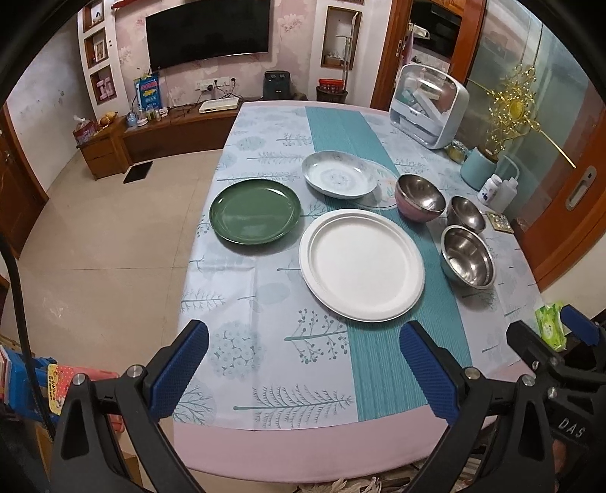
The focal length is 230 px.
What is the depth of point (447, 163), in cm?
66.1
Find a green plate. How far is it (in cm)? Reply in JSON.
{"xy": [253, 211], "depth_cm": 44.0}
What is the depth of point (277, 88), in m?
1.512
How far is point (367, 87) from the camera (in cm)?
152.7
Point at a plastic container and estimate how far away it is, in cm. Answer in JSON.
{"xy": [489, 189], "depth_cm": 51.4}
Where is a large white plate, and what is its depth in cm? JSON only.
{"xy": [360, 264], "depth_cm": 39.5}
